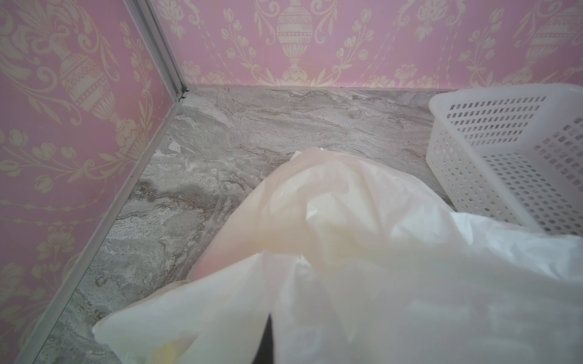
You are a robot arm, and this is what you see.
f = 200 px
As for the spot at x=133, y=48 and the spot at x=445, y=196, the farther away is the spot at x=133, y=48.
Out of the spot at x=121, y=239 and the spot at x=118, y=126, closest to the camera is the spot at x=121, y=239.
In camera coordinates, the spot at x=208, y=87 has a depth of 539 millimetres.
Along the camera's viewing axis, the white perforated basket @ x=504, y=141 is 359 millimetres out.
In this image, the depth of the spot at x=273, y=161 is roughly 389 millimetres.
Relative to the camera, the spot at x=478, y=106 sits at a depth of 333 millimetres.
